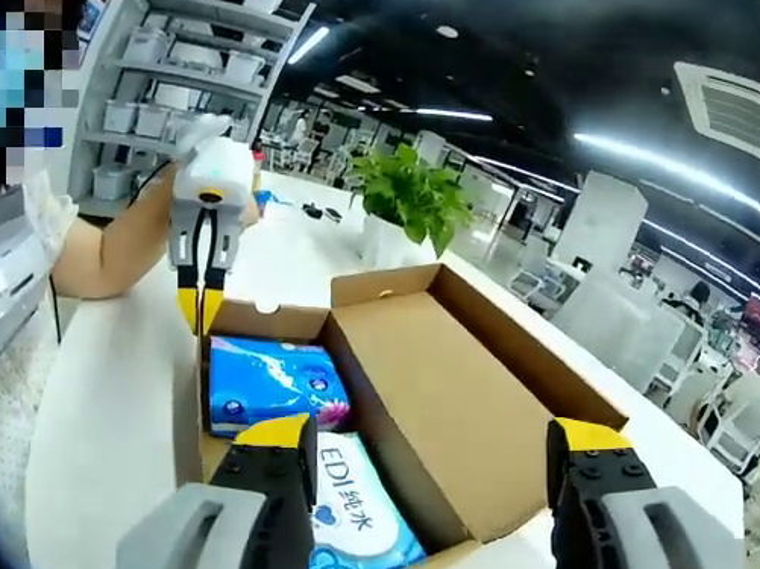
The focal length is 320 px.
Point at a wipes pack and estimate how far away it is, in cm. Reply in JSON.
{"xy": [261, 378], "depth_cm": 25.6}
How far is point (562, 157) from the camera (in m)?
4.399
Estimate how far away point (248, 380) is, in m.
0.247
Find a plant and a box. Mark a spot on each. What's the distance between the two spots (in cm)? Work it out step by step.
Plant: at (410, 194), depth ≈ 77.0 cm
Box: at (452, 431), depth ≈ 24.0 cm
Difference in the image plane ≈ 33.5 cm
Depth difference = 77.0 − 24.0 = 53.0 cm
Distance = √(difference in the image plane² + depth difference²) = √(33.5² + 53.0²) = 62.7 cm
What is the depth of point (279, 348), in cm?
30.7
